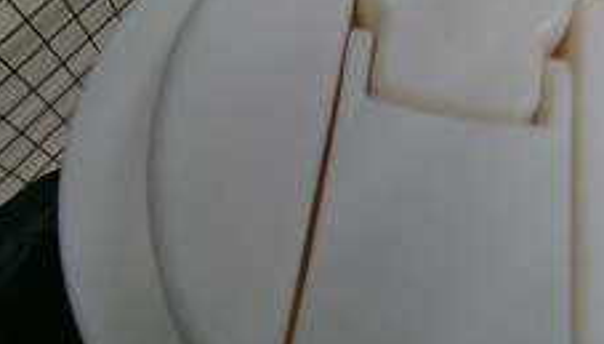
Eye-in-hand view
- Say the depth of the spot at x=464, y=4. (in centimeters)
- Roughly 6.0 cm.
- Report the depth value at the spot at x=224, y=57. (in centimeters)
- Roughly 6.1 cm.
- Judging from the image, how far is the spot at x=443, y=17 from the spot at x=464, y=4 in centimeters?
- Roughly 0.3 cm.
- the depth at the spot at x=443, y=17 in centimeters?
- Roughly 6.0 cm.
- Can you tell how far the spot at x=275, y=41 is from the camera in centimeters?
- Roughly 6.1 cm.
- Estimate the distance between the camera and the spot at x=208, y=161. (in centimeters)
- Roughly 5.7 cm.
- i need the depth for the spot at x=328, y=81
(in centimeters)
- Roughly 5.9 cm.
